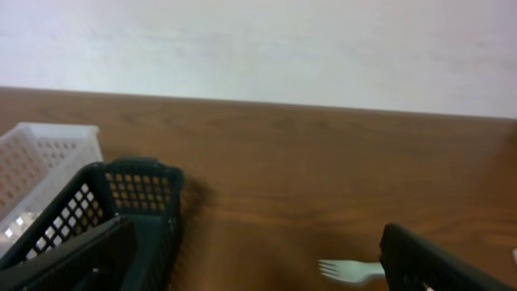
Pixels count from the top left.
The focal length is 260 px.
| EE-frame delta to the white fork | Right 11 cm, down 19 cm and forward 15 cm. |
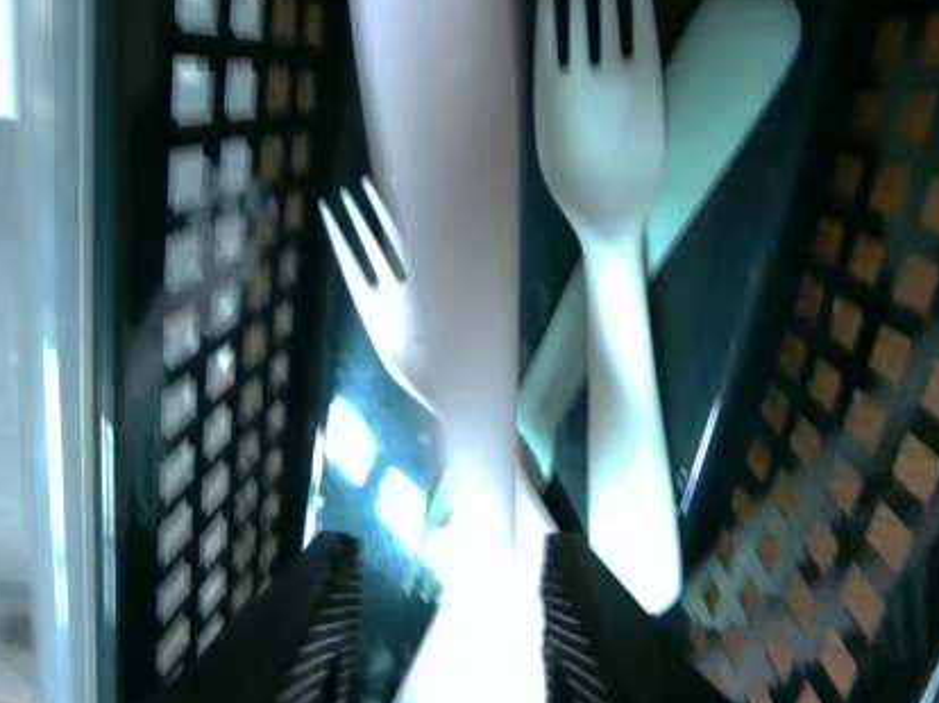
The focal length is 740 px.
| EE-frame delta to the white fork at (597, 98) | Right 3 cm, up 5 cm and forward 8 cm. |
